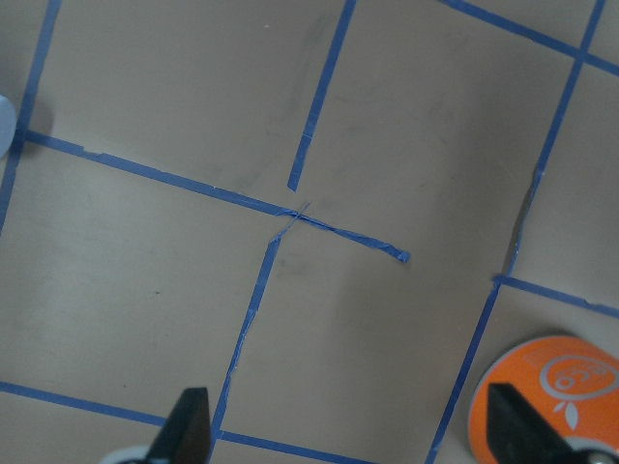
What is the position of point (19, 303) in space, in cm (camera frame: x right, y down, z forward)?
(-27.1, 6.5, 41.8)

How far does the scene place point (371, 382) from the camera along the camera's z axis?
1.544ft

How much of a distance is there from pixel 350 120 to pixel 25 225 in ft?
1.034

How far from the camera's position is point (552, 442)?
0.110 metres

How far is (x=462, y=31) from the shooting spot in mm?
427

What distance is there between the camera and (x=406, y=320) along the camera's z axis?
46.5cm

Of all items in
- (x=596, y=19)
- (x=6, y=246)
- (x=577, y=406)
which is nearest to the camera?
(x=577, y=406)

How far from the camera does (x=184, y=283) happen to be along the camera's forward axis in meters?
0.433

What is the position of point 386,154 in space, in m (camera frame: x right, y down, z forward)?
(0.074, -0.077, 0.437)

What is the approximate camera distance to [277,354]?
0.454 m

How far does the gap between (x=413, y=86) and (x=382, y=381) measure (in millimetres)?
300

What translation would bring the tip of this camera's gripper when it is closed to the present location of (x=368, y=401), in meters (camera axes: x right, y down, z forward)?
(0.048, 0.120, 0.313)

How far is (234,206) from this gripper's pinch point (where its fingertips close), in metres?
0.292

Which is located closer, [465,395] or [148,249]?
[148,249]

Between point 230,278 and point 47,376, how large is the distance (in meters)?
0.199

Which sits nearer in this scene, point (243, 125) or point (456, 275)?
point (243, 125)

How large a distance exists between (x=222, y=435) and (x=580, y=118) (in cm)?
48.8

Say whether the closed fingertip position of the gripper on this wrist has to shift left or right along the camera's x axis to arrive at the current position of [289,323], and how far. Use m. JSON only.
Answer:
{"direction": "left", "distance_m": 0.033}

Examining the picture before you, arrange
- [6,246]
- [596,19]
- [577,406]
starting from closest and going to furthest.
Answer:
[577,406] < [6,246] < [596,19]

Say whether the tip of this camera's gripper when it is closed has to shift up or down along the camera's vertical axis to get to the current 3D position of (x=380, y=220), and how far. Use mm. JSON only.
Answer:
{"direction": "up", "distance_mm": 70}

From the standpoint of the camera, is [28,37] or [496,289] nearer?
[28,37]

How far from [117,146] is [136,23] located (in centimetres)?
10.9

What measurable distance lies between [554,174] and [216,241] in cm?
34.9

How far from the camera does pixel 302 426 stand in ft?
1.539

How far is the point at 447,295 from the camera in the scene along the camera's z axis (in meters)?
0.466

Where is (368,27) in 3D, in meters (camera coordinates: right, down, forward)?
(0.053, -0.192, 0.417)

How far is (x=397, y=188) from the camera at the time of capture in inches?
17.46
